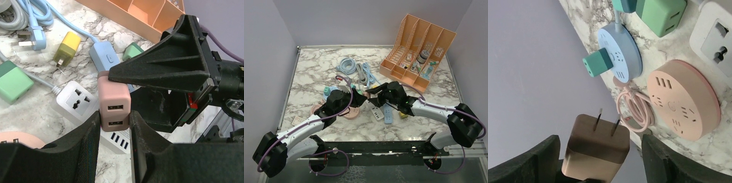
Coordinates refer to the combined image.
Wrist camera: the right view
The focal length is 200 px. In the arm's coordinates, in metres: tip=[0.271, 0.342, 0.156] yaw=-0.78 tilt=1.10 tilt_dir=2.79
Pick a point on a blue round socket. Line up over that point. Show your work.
Blue round socket: pixel (619, 47)
Going straight down, the gripper lands at: (620, 127)
Offset right in the image ≈ -0.139 m
Offset up in the image ≈ -0.126 m, ignoring height (the point only appears above the landing spot because of the viewpoint)
Image right, in the arm's axes = (cos(yaw), sin(yaw)) = (cos(-0.78), sin(-0.78)) = (0.711, -0.703)
Image up, in the arm's axes = (-sin(yaw), cos(yaw)) = (0.703, 0.711)
Move = offset right · image right + offset up · image up = -0.139 · (0.711, -0.703) + (-0.126) · (0.703, 0.711) = (-0.187, 0.008) m
Goal = tip + move = (0.271, 0.342) + (-0.187, 0.008) = (0.084, 0.350) m
Distance to move = √((-0.187)² + 0.008²) = 0.187 m
Lined up before the move (within 0.02 m)? 0.187 ≥ 0.02, so no
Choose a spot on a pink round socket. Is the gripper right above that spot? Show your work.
Pink round socket: pixel (683, 99)
Going straight down, the gripper lands at: (620, 127)
Offset right in the image ≈ -0.006 m, ignoring height (the point only appears right of the landing spot because of the viewpoint)
Offset up in the image ≈ -0.071 m, ignoring height (the point only appears above the landing spot because of the viewpoint)
Image right, in the arm's axes = (cos(yaw), sin(yaw)) = (cos(-0.78), sin(-0.78)) = (0.711, -0.703)
Image up, in the arm's axes = (-sin(yaw), cos(yaw)) = (0.703, 0.711)
Move = offset right · image right + offset up · image up = -0.006 · (0.711, -0.703) + (-0.071) · (0.703, 0.711) = (-0.054, -0.046) m
Goal = tip + move = (0.271, 0.342) + (-0.054, -0.046) = (0.217, 0.296) m
Distance to move = √((-0.054)² + (-0.046)²) = 0.071 m
Lined up (within 0.02 m)? 0.071 ≥ 0.02, so no
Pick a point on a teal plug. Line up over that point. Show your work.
Teal plug: pixel (597, 62)
Going straight down, the gripper lands at: (620, 127)
Offset right in the image ≈ -0.166 m
Offset up in the image ≈ -0.186 m, ignoring height (the point only appears above the landing spot because of the viewpoint)
Image right, in the arm's axes = (cos(yaw), sin(yaw)) = (cos(-0.78), sin(-0.78)) = (0.711, -0.703)
Image up, in the arm's axes = (-sin(yaw), cos(yaw)) = (0.703, 0.711)
Move = offset right · image right + offset up · image up = -0.166 · (0.711, -0.703) + (-0.186) · (0.703, 0.711) = (-0.249, -0.016) m
Goal = tip + move = (0.271, 0.342) + (-0.249, -0.016) = (0.022, 0.326) m
Distance to move = √((-0.249)² + (-0.016)²) = 0.250 m
Lined up before the move (within 0.02 m)? 0.250 ≥ 0.02, so no
